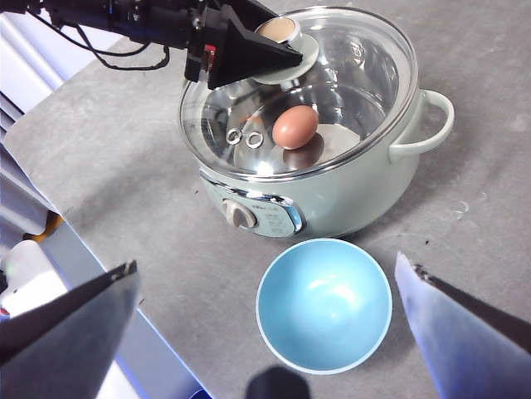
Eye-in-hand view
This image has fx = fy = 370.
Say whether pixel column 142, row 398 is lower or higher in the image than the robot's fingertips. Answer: Lower
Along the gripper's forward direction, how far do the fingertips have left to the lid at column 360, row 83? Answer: 12.8 inches
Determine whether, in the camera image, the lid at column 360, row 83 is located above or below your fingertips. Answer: Above
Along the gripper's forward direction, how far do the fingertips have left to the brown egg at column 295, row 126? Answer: 11.7 inches
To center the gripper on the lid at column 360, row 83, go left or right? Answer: Right
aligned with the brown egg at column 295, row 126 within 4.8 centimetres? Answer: Yes
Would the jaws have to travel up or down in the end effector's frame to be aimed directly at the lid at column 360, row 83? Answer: Up
